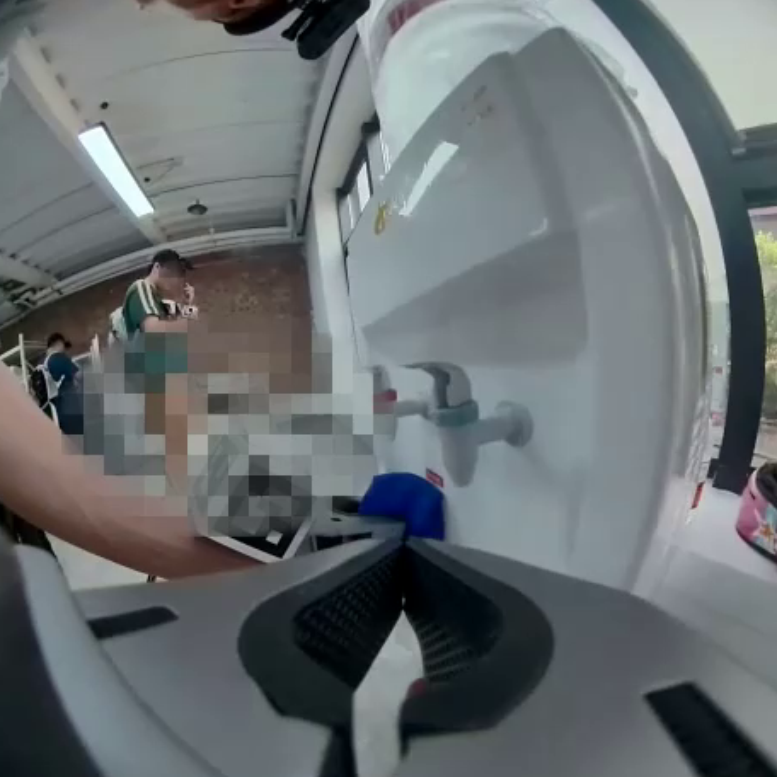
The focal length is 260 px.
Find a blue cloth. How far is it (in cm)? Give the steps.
Position in the image: (409, 500)
Opposite edges: (370, 486), (444, 520)
Span in pixels = √((444 - 370)² + (520 - 486)²) = 81 px
Real span ≈ 8.7 cm
Distance = focal length · real span / span in pixels = 260 · 8.7 / 81 = 27.9 cm
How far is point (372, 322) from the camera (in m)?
0.232
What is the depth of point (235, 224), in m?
2.481
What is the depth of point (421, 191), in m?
0.118
